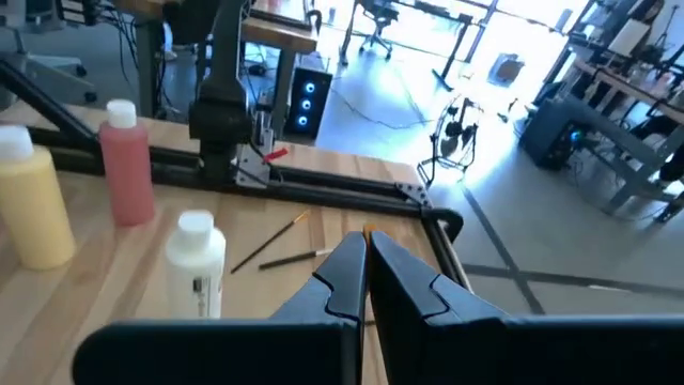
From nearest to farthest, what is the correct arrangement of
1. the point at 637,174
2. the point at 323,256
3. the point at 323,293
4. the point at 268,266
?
the point at 323,293, the point at 268,266, the point at 323,256, the point at 637,174

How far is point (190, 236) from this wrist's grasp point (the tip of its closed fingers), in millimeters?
209

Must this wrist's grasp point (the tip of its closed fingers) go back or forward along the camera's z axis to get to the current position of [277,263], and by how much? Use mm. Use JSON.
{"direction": "forward", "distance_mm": 357}

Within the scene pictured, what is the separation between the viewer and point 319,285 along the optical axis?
70 mm

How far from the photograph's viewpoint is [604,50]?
3.054m

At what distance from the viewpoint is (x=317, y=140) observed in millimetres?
2410

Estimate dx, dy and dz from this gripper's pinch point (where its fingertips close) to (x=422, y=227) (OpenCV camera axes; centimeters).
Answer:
(13.8, 4.9, 50.6)

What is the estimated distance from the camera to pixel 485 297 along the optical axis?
1683 mm

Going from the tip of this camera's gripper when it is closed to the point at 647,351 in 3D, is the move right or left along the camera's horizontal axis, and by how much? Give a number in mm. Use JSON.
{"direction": "right", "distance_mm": 21}

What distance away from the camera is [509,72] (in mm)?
4420

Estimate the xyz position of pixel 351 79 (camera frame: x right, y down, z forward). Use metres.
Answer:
(0.121, -1.101, 3.486)

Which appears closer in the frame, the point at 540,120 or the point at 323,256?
the point at 323,256

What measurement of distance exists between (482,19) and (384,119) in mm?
2249

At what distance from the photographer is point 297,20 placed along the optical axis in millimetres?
1481

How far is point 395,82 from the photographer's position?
12.420 ft

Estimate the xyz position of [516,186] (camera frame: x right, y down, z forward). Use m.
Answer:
(1.387, -0.020, 2.691)

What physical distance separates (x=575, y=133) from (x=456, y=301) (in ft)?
11.434

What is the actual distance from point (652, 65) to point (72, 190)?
3.851 metres

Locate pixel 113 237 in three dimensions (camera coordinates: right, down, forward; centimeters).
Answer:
(-28.6, 6.2, 43.6)

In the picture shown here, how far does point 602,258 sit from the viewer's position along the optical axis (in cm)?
220.7

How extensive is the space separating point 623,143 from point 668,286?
108.1 centimetres

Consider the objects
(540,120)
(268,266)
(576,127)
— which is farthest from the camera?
(540,120)

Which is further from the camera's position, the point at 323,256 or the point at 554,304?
the point at 554,304

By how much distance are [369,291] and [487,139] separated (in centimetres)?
353.3

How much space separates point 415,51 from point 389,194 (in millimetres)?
4356

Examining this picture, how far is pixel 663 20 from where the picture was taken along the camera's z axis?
9.677 ft

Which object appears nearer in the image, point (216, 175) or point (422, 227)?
point (216, 175)
